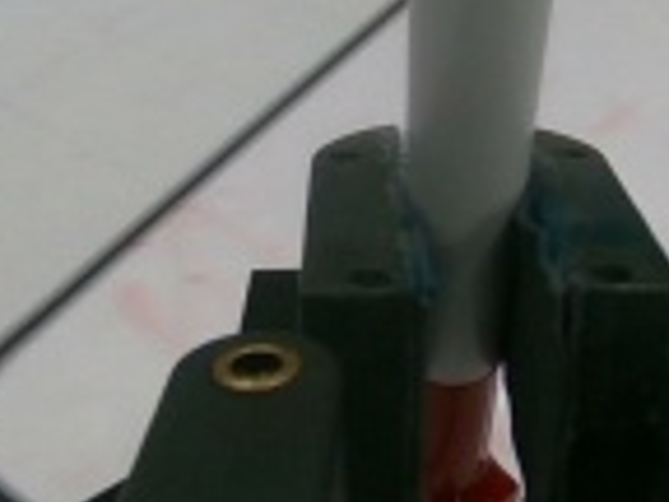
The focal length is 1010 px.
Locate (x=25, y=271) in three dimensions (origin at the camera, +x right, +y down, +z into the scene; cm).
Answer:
(-5.3, 0.4, 17.8)

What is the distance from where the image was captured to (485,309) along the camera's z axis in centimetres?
9.5

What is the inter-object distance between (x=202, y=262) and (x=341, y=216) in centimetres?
8.7

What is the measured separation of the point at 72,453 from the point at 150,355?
0.76 inches

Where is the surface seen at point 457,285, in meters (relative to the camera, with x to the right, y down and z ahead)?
(0.011, 0.003, 0.093)

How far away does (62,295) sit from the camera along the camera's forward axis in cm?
17.0

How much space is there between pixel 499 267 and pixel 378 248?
0.02 meters

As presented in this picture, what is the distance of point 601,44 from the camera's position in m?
0.20

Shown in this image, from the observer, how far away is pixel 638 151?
17.9 centimetres

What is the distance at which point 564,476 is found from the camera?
0.262 ft

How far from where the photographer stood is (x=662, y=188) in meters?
0.17

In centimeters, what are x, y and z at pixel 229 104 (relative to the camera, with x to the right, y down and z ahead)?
(-2.0, -2.9, 20.4)

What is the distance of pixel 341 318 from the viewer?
78 mm

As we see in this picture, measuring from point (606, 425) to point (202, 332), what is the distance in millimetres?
92

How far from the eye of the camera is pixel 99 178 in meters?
0.19

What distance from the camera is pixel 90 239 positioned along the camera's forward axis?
18.2 cm

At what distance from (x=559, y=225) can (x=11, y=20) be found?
18.0 cm
